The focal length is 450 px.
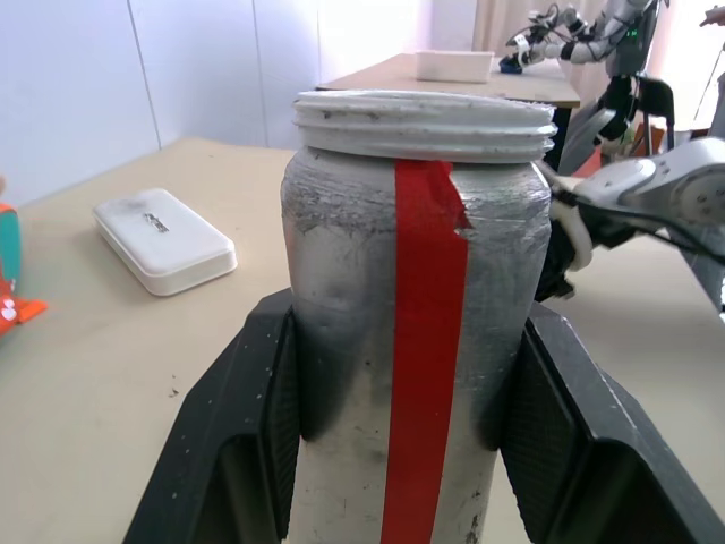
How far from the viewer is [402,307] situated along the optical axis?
64 millimetres

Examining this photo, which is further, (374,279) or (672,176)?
(672,176)

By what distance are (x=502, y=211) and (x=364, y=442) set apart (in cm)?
4.3

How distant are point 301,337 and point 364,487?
0.029 meters

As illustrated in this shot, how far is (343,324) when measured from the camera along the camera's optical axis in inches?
2.68

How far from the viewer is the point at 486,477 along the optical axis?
87 mm

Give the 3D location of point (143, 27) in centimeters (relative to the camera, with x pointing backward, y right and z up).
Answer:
(-71.5, -35.4, 39.5)

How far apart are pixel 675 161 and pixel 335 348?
37.2 cm

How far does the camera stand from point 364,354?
0.068m

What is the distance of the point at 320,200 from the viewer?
0.214ft

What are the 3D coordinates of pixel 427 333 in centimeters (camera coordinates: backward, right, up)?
(-6.5, 1.0, -0.9)

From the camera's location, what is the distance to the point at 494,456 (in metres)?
0.086

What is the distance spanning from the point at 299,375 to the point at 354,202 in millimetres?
35

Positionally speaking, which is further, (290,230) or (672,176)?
(672,176)

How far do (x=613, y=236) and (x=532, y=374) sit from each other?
33.9 cm

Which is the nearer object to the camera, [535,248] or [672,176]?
[535,248]

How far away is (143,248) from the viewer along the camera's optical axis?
418 mm

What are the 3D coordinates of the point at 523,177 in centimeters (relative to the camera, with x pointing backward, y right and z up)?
(-6.7, 2.4, 1.4)

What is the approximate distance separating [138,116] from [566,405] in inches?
32.98

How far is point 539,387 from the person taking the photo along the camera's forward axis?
0.223ft

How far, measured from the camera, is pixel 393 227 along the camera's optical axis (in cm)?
6.1
